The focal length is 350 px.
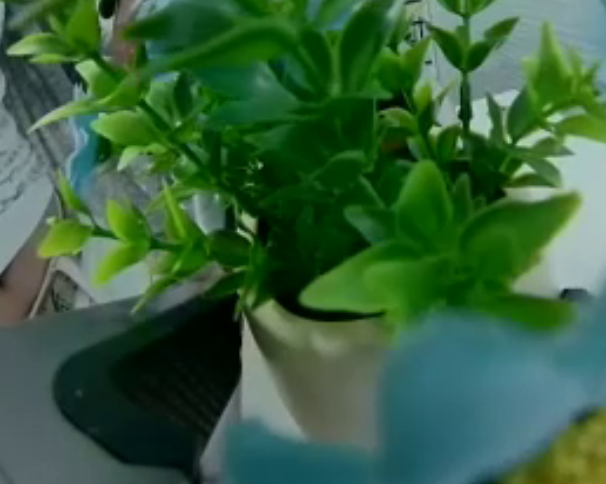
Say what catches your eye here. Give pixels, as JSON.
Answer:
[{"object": "big blurry blue flower", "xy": [529, 452]}]

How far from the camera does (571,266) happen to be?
12.98 inches

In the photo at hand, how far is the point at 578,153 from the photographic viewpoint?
0.44m

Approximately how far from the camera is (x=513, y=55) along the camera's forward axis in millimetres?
747

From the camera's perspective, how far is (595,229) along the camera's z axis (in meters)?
0.34

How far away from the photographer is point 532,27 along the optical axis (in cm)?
61.2
